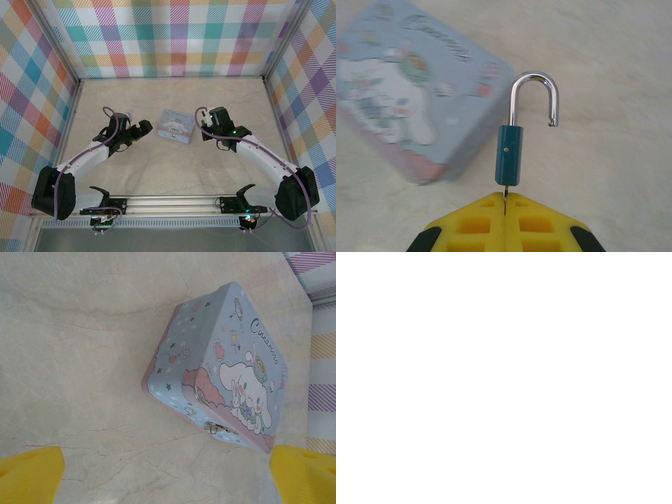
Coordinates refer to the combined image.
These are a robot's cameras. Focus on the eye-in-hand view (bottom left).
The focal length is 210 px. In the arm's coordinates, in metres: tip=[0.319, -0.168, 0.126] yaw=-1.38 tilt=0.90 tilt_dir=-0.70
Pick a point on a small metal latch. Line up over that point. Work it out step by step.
Small metal latch: at (213, 429)
Going straight down, the gripper lands at: (75, 427)
Offset right in the image ≈ 0.133 m
Offset up in the image ≈ -0.012 m
Image right, in the arm's axes = (cos(yaw), sin(yaw)) = (cos(-1.38), sin(-1.38)) = (0.190, -0.982)
Image up, in the arm's axes = (-sin(yaw), cos(yaw)) = (0.982, 0.190)
Move = offset right × image right + offset up × image up = 0.133 × (0.190, -0.982) + (-0.012) × (0.982, 0.190) = (0.013, -0.133) m
New position = tip + move = (0.319, -0.168) + (0.013, -0.133) = (0.332, -0.301) m
Distance to move = √(0.013² + (-0.133)²) = 0.134 m
Lined up already (within 0.02 m)? 0.134 ≥ 0.02, so no
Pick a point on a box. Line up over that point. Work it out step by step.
Box: at (210, 341)
Going straight down, the gripper lands at: (75, 427)
Offset right in the image ≈ 0.078 m
Offset up in the image ≈ 0.071 m
Image right, in the arm's axes = (cos(yaw), sin(yaw)) = (cos(-1.38), sin(-1.38)) = (0.190, -0.982)
Image up, in the arm's axes = (-sin(yaw), cos(yaw)) = (0.982, 0.190)
Move = offset right × image right + offset up × image up = 0.078 × (0.190, -0.982) + 0.071 × (0.982, 0.190) = (0.085, -0.063) m
New position = tip + move = (0.319, -0.168) + (0.085, -0.063) = (0.404, -0.231) m
Distance to move = √(0.085² + (-0.063)²) = 0.106 m
Lined up already (within 0.02 m)? 0.106 ≥ 0.02, so no
